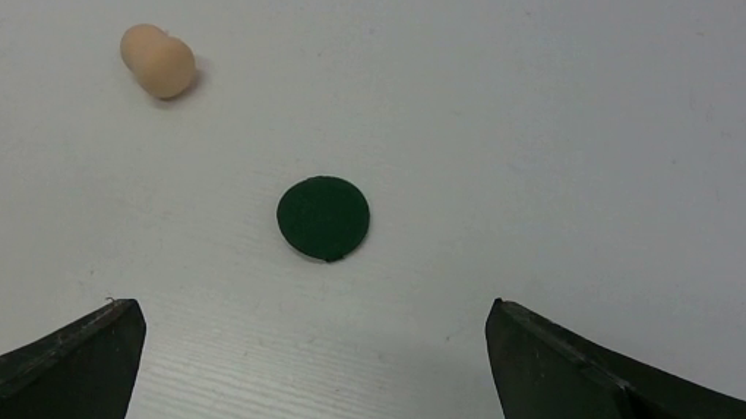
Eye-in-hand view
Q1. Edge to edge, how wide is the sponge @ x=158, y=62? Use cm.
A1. 3.7cm.

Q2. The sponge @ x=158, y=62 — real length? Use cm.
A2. 5.3cm.

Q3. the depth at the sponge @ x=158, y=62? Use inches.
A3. 13.7in.

